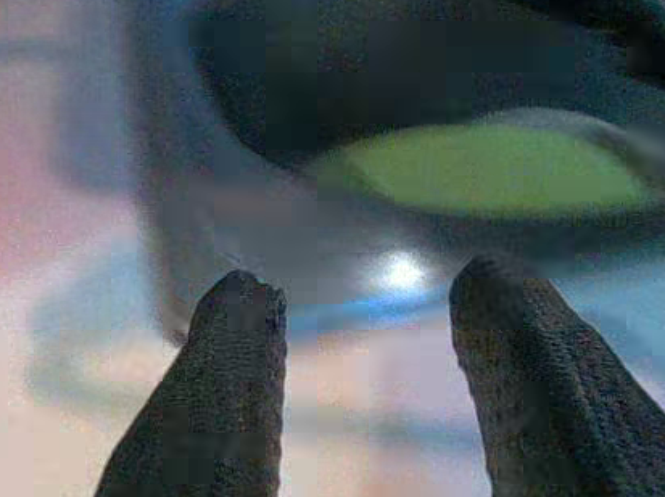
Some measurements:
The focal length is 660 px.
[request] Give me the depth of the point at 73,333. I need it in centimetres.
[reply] 17.0
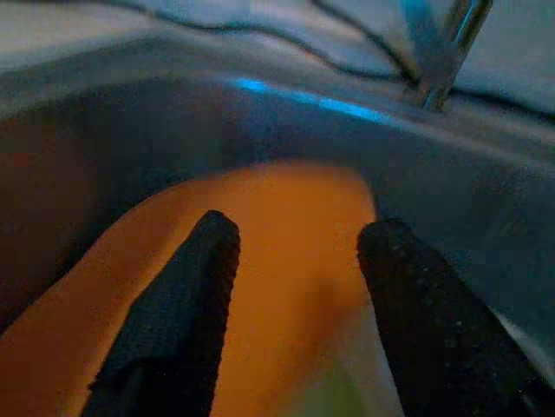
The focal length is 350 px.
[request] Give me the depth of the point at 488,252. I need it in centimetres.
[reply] 29.7
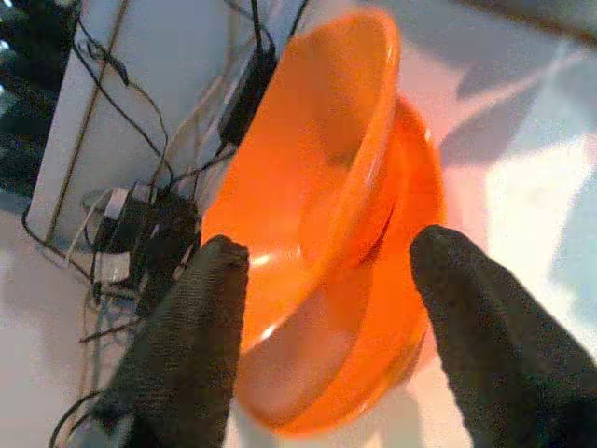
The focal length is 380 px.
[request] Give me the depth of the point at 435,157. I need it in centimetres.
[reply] 17.8
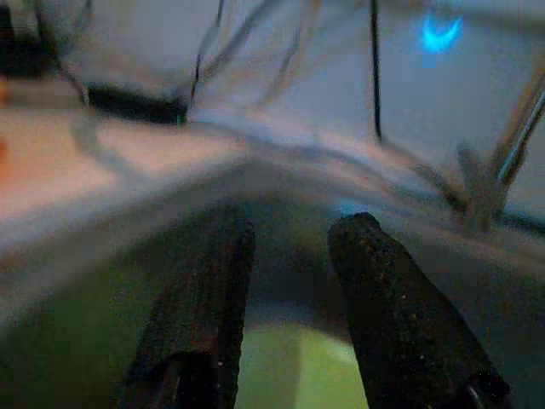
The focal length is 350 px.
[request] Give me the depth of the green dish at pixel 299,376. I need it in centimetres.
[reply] 28.3
